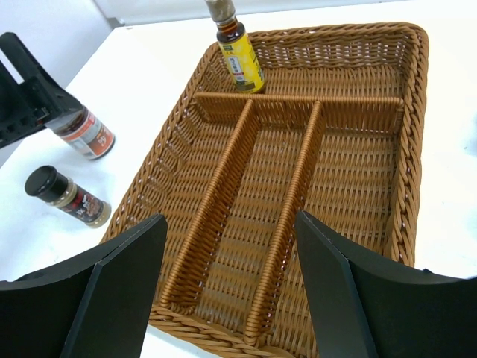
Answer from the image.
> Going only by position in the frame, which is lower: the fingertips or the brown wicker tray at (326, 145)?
The fingertips.
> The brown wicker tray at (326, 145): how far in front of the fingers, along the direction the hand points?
Roughly 7.1 inches.
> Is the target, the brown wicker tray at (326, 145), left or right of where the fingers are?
Right.
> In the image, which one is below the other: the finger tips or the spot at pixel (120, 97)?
The finger tips.
